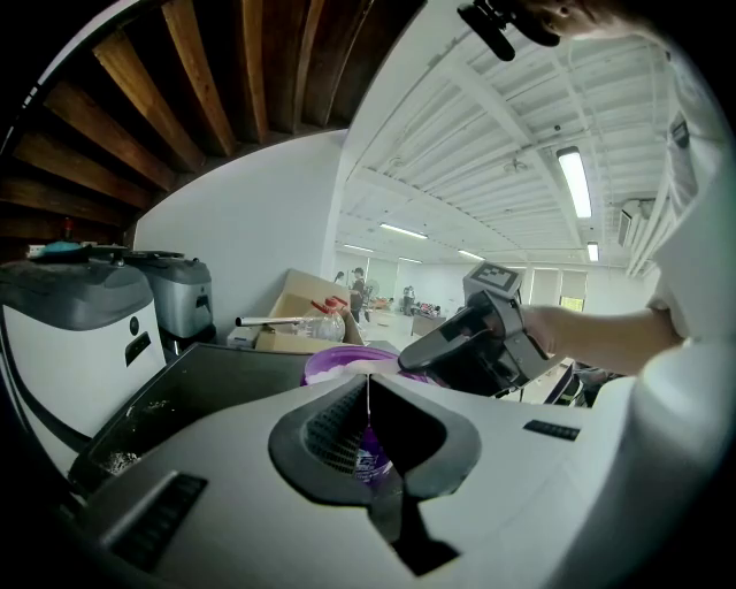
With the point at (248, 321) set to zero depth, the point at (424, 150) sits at 96 cm.
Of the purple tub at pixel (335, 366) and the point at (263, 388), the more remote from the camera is the point at (263, 388).
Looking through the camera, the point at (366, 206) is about 330 cm away.
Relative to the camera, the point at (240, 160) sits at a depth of 101 cm.
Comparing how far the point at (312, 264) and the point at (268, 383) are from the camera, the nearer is the point at (268, 383).
